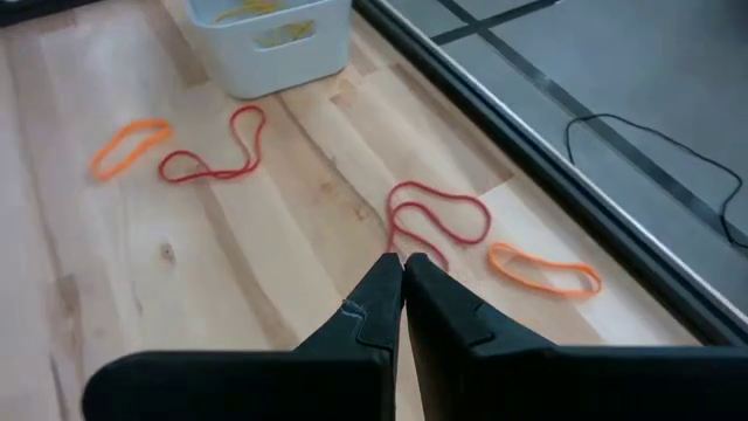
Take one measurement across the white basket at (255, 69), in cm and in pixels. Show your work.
Actual span ≈ 12.6 cm
Edges: (206, 49), (347, 49)
Span in pixels = 347 - 206 = 141 px
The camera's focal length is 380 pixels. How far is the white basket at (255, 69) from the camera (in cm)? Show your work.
Distance = focal length × actual span / span in pixels = 380 × 12.6 / 141 = 34.0 cm
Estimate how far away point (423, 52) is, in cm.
37.9
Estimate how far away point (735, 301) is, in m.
1.132
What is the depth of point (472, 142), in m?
0.337
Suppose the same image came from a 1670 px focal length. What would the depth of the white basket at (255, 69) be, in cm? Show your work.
Distance = focal length × actual span / span in pixels = 1670 × 12.6 / 141 = 149.2 cm
